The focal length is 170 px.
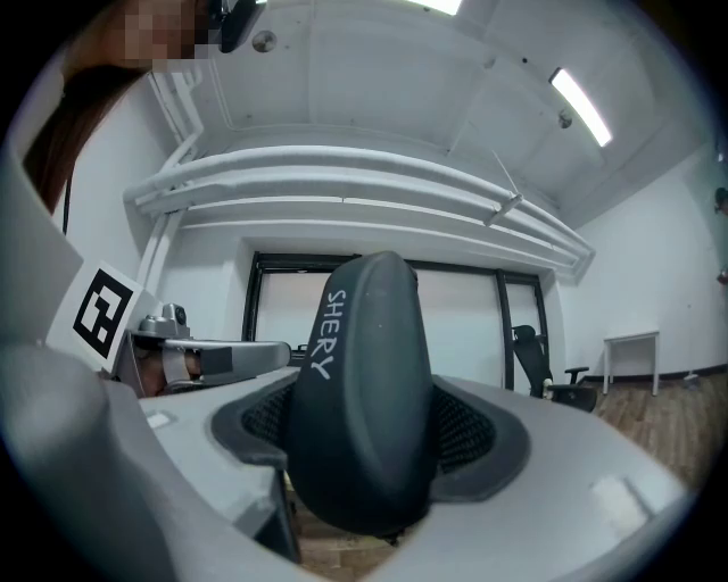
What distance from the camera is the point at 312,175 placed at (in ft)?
3.111

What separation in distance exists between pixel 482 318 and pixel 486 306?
159 millimetres

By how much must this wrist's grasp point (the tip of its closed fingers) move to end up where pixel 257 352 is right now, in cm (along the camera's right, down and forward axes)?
(-8.6, 0.1, 2.4)

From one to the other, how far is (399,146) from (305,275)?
176.7 cm

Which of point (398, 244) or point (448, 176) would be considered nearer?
point (448, 176)

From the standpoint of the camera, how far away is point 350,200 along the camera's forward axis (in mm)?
1185

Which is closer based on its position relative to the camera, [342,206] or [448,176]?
[448,176]

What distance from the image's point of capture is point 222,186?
0.862 m

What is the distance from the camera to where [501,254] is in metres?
1.508

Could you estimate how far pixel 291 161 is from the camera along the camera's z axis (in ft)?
2.600

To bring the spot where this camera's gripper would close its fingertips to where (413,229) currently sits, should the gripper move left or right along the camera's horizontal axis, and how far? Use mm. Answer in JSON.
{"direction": "right", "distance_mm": 425}

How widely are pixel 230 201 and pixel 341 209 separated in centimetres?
90.6

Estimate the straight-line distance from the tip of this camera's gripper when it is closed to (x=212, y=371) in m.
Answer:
0.111

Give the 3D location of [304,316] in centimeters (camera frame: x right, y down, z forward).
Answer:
(-51.1, 22.0, 139.9)

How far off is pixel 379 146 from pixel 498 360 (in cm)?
273.9

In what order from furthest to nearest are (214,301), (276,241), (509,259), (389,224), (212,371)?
(509,259), (389,224), (276,241), (214,301), (212,371)

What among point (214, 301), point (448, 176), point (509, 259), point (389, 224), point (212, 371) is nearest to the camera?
point (212, 371)

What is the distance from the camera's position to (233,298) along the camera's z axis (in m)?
1.102

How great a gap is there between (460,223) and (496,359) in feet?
5.045

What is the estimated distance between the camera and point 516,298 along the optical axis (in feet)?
5.925

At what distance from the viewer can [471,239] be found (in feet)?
4.863

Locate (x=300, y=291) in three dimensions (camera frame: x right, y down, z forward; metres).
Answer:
(-0.554, 0.009, 1.439)

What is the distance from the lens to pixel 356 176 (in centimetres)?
99.1

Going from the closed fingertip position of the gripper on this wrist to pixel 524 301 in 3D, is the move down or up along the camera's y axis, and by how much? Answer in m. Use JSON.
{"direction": "down", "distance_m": 0.098}

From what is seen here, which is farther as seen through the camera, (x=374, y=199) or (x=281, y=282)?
(x=281, y=282)

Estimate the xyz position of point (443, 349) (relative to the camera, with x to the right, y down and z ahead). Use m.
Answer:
(0.752, 0.568, 1.526)

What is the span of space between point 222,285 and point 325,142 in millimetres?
1704
